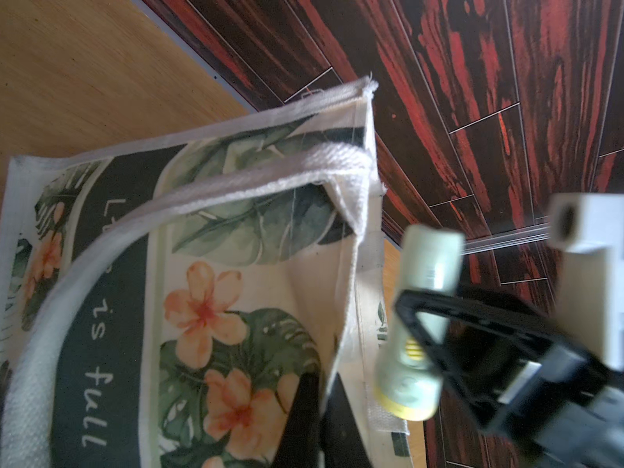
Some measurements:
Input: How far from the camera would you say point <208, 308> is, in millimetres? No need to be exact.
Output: 116
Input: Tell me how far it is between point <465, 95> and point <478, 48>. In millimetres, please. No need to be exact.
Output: 72
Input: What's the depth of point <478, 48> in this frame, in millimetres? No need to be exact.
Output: 367
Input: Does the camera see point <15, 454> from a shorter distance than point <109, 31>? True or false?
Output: True
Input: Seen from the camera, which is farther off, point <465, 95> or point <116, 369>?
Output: point <465, 95>
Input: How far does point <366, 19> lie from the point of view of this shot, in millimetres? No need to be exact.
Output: 349
